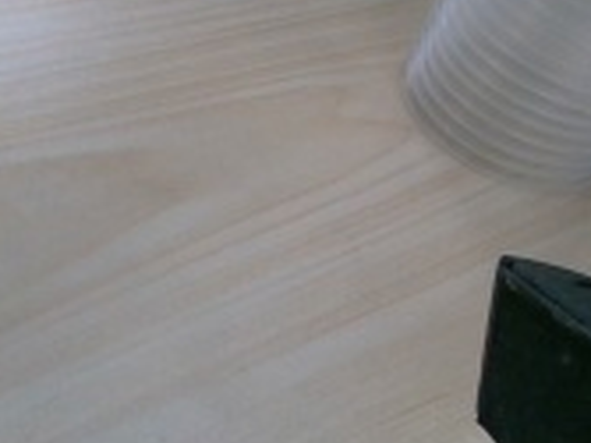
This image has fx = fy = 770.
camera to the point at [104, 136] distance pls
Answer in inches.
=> 8.0in
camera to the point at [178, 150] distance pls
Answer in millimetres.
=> 210mm
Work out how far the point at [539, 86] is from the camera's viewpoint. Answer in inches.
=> 8.8in
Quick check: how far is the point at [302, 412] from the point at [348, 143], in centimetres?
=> 9.1cm
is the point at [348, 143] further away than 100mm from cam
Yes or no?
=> yes
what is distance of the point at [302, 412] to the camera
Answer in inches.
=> 6.8in
